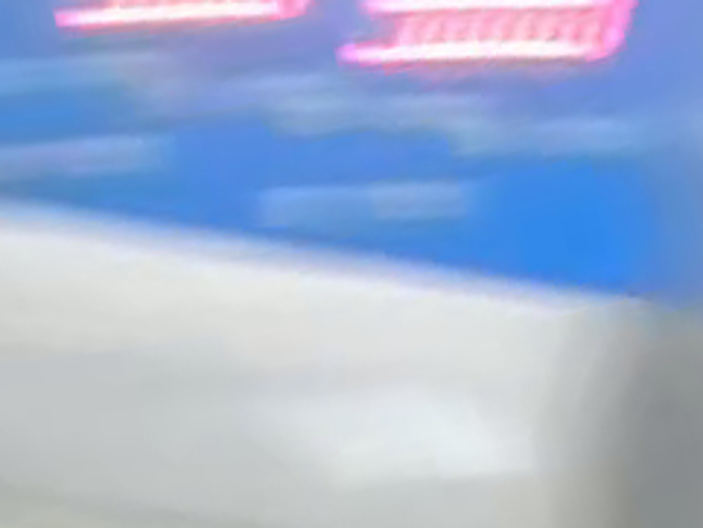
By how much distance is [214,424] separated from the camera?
1.137ft

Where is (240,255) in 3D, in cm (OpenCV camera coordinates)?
(-2.1, -0.2, 35.4)

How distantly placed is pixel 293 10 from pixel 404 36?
0.077ft

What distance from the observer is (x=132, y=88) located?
36.7 cm

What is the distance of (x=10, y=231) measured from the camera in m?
0.356

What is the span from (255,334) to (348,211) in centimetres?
3.0

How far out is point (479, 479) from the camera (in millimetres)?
337

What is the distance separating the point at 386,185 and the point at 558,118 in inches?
1.40

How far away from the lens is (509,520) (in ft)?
1.098

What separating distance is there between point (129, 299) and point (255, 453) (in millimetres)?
38

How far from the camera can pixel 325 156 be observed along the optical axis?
35.9 centimetres

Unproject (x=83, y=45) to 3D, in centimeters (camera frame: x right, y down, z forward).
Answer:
(-5.4, -4.4, 37.0)

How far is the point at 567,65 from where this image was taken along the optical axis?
1.178ft

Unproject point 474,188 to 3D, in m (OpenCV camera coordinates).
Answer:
(0.023, -0.014, 0.351)

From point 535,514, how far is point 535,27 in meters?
0.097

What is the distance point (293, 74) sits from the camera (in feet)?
1.197

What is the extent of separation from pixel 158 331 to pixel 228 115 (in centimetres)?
4.6

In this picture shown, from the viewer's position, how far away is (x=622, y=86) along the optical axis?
1.163ft
